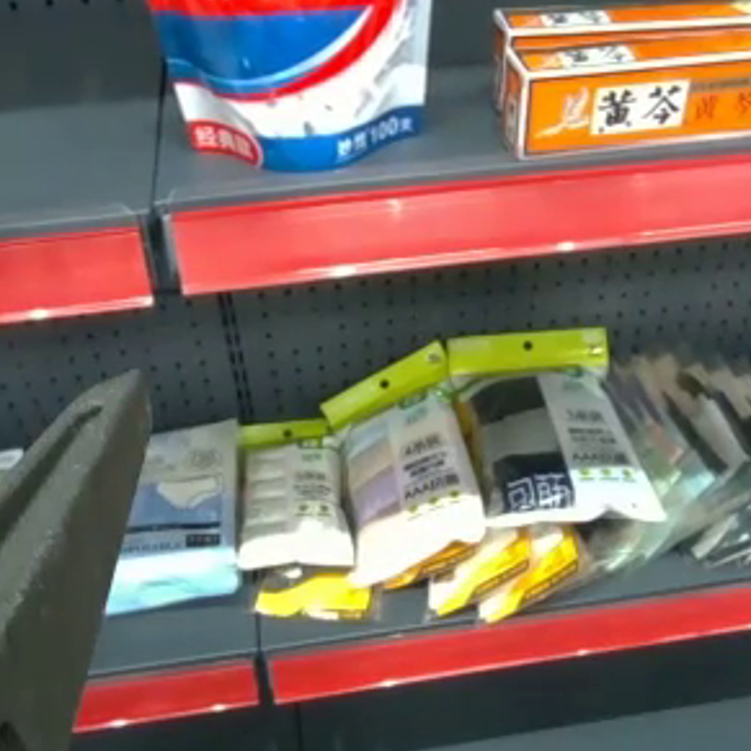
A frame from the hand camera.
Q: How wide is the white pack at x=298, y=535, so I know how far to open the claw?
A: approx. 8.8 cm
Q: What's the range from the camera to the white pack at x=298, y=535?
A: approx. 72.9 cm
